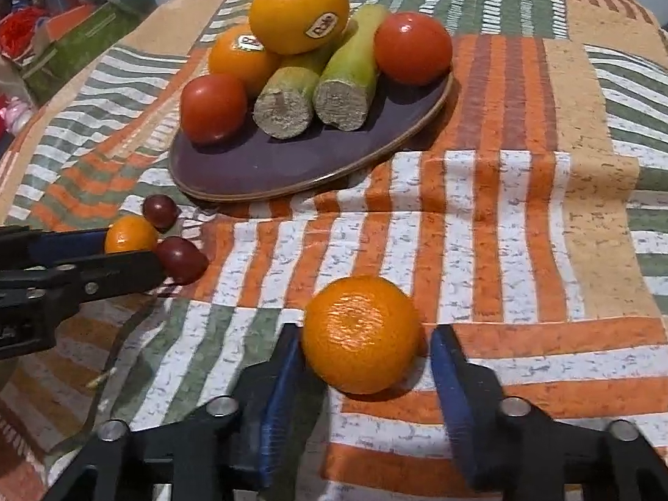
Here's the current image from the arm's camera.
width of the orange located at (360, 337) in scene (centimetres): 3.6
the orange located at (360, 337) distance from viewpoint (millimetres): 105
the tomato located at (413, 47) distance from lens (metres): 0.185
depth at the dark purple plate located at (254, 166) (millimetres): 214
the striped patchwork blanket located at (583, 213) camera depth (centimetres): 15.1
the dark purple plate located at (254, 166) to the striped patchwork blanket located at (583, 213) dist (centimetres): 18.0
